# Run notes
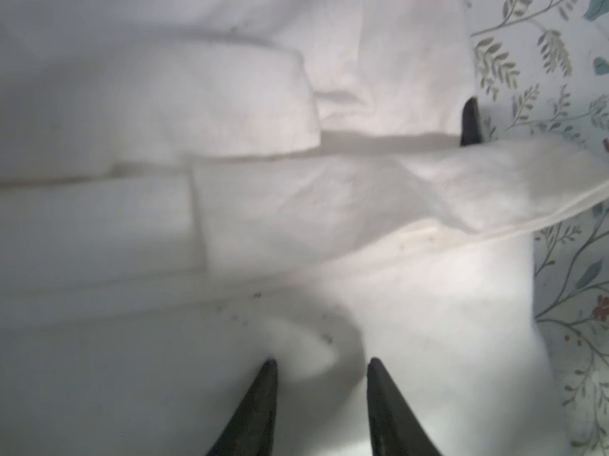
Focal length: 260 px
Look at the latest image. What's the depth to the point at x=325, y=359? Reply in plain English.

Close to 0.095 metres.

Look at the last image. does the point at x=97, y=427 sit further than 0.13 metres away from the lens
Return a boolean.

false

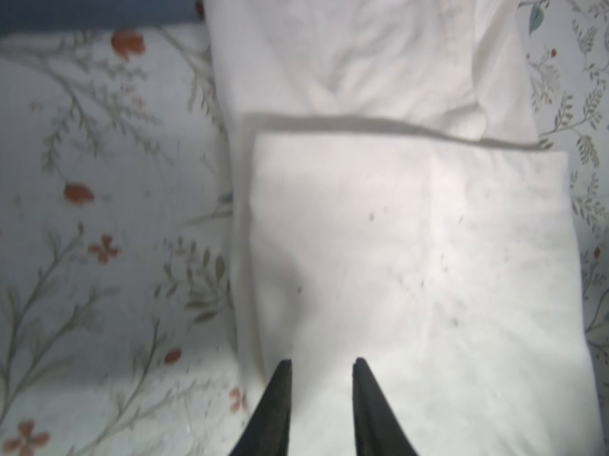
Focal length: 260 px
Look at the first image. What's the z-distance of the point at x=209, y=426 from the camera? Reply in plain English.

Looks like 0.087 metres.

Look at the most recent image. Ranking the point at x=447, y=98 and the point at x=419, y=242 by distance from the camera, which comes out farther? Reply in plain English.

The point at x=447, y=98 lies farther out.

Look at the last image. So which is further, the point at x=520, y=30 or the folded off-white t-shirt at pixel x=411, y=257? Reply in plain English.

It would be the point at x=520, y=30.

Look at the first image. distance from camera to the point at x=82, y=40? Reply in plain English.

Looks like 0.084 metres.

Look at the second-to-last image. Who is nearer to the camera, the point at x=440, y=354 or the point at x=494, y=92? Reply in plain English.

The point at x=440, y=354 is closer.

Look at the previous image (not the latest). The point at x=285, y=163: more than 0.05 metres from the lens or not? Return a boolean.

true

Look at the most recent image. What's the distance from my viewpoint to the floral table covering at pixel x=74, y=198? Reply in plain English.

I'd estimate 0.124 metres.

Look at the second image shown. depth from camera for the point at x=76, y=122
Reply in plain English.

Around 0.127 metres.

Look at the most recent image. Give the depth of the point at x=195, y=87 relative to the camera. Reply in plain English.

0.140 metres.

